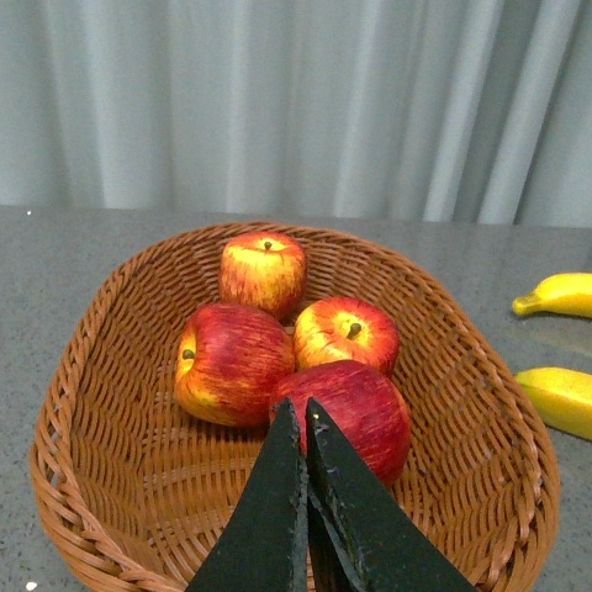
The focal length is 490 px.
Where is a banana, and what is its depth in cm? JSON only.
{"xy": [586, 406], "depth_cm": 30.4}
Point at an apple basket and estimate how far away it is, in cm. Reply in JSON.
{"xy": [139, 481], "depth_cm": 26.0}
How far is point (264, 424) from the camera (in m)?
0.286
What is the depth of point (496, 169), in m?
0.623
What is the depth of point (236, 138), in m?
0.599
